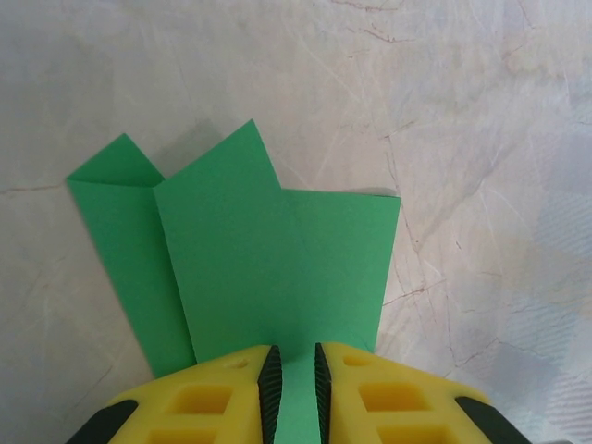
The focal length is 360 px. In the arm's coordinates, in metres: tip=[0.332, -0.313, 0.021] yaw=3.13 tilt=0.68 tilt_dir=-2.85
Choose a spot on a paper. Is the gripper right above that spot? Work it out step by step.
Paper: pixel (268, 259)
Going straight down, the gripper lands at: (288, 356)
Gap right in the picture ~ -0.005 m
Gap up in the picture ~ 0.029 m
Picture right, in the arm's axes = (cos(yaw), sin(yaw)) = (cos(3.13), sin(3.13)) = (-1.000, 0.012)
Picture up, in the arm's axes = (-sin(yaw), cos(yaw)) = (-0.012, -1.000)
Move = gap right * picture right + gap up * picture up = -0.005 * (-1.000, 0.012) + 0.029 * (-0.012, -1.000) = (0.005, -0.029) m
New position = tip + move = (0.332, -0.313) + (0.005, -0.029) = (0.337, -0.342) m
Distance to move = sqrt(0.005**2 + (-0.029)**2) = 0.029 m
Lined up (within 0.02 m)? 0.029 >= 0.02, so no
